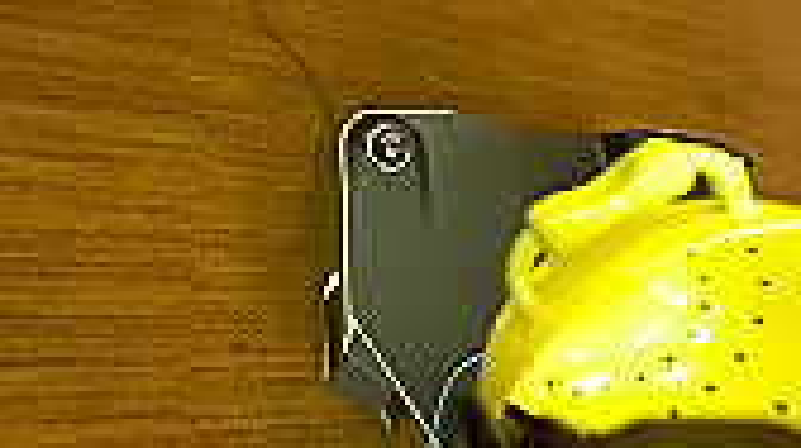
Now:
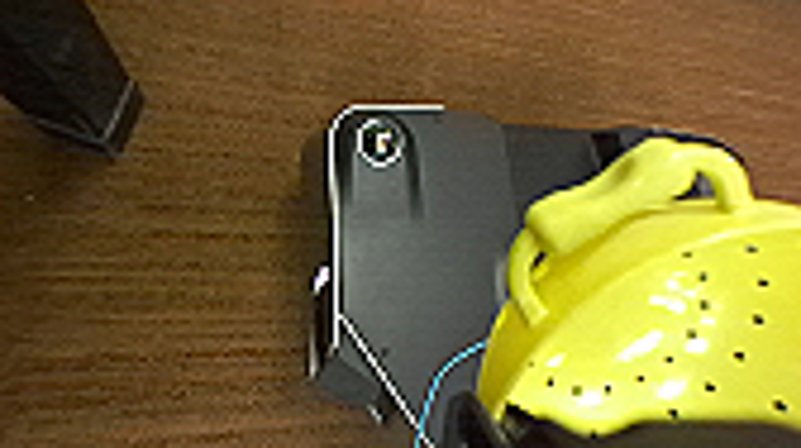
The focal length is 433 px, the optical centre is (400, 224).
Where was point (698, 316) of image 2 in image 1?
moved
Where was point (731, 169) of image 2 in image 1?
moved
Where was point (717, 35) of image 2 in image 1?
out of view
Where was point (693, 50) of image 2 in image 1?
out of view
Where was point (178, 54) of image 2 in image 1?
out of view
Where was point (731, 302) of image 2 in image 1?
moved
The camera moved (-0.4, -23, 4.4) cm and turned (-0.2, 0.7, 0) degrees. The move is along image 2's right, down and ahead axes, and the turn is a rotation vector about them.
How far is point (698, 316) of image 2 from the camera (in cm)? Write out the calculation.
In image 1: it moved, so can't triangulate
Depth by eye ≈ 14.6 cm
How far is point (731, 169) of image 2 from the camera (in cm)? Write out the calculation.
In image 1: it moved, so can't triangulate
Depth by eye ≈ 12.9 cm
